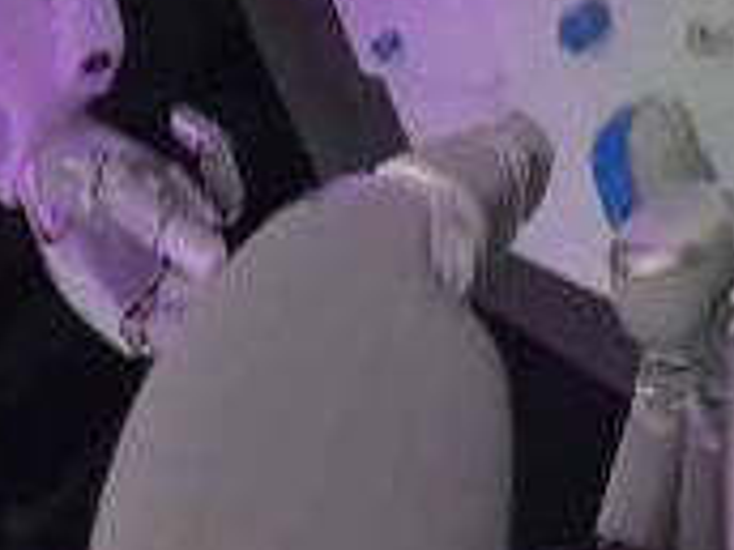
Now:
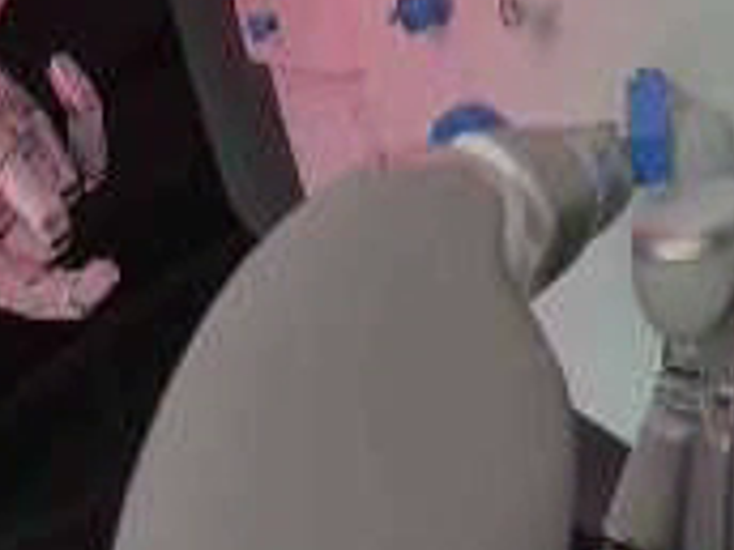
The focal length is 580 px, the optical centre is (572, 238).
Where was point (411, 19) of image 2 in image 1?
[574, 41]
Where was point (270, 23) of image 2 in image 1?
[394, 42]
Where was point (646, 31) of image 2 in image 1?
out of view
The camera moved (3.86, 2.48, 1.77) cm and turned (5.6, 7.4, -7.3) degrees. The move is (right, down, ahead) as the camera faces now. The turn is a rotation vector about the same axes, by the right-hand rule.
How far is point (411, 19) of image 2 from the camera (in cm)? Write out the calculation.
In image 1: (574, 41)
Lens distortion: too large to triangulate
Depth ≈ 19.2 cm
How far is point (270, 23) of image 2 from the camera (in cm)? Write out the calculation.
In image 1: (394, 42)
Lens distortion: too large to triangulate
Depth ≈ 28.3 cm
